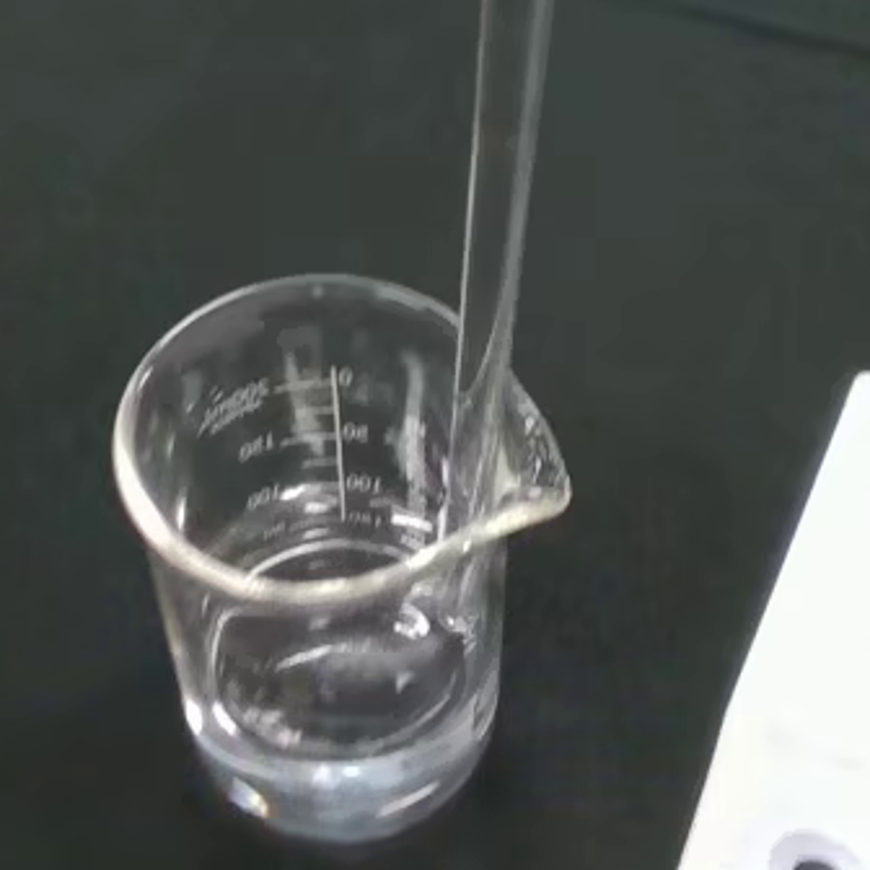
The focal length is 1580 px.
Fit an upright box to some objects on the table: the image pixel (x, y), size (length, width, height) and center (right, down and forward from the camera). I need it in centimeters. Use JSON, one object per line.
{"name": "clear glass beaker", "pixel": [330, 599], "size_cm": [6.5, 6.4, 9.6], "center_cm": [-1.9, 2.8, 29.6]}

